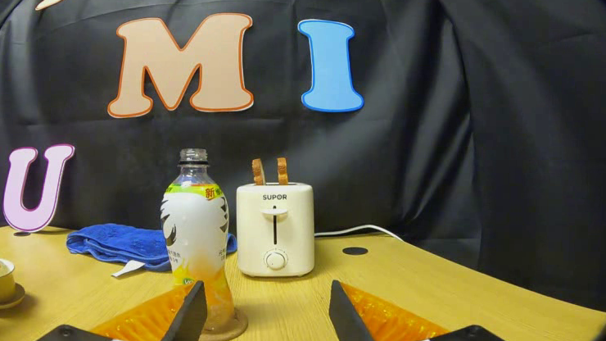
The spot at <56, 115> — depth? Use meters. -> 0.454
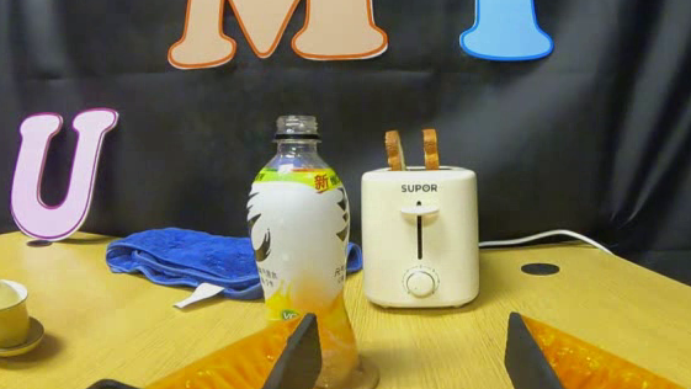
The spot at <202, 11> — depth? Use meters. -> 0.571
